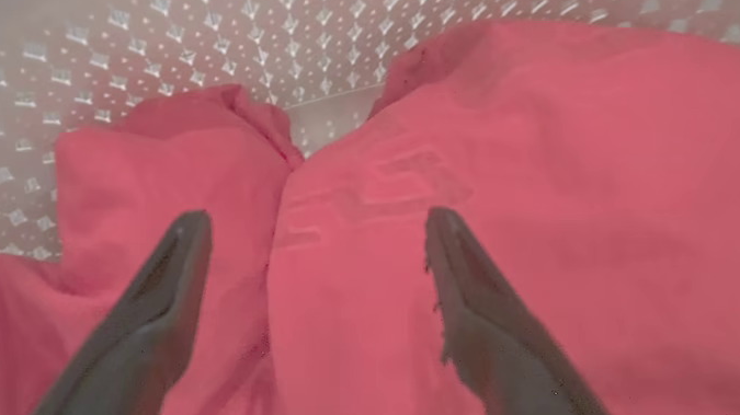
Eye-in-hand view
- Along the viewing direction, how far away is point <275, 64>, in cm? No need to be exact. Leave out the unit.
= 21
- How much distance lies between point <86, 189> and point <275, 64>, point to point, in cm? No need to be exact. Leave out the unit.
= 9
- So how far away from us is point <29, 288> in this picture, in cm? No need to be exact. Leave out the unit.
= 17
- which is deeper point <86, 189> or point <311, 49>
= point <311, 49>
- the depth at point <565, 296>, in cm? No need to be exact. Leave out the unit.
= 14
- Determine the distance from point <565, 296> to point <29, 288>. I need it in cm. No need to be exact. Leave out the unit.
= 16
